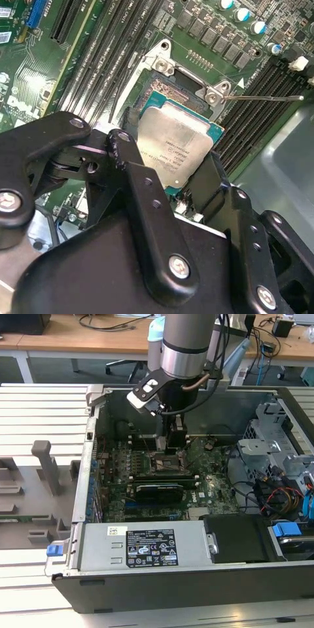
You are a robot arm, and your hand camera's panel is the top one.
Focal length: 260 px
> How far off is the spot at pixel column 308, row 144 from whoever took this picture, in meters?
0.197 meters.
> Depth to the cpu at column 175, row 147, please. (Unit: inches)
5.6 inches or so.
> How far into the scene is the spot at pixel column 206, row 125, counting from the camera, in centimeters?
The camera is 14.0 centimeters from the spot at pixel column 206, row 125.
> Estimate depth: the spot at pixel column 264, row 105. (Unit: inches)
The spot at pixel column 264, row 105 sits about 8.4 inches away.
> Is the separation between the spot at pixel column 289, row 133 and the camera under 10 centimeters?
No.
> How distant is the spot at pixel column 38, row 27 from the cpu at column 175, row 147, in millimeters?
134 millimeters or so.
